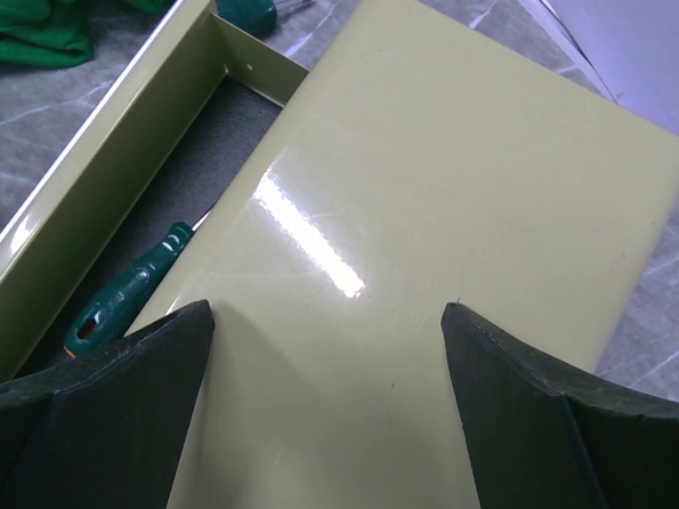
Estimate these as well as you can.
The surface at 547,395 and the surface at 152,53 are 22cm apart.
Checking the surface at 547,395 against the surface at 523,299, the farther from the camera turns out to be the surface at 523,299.
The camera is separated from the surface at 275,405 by 15cm.
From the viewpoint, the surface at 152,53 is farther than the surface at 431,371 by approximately 7cm.
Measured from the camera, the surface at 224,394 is 15cm away.
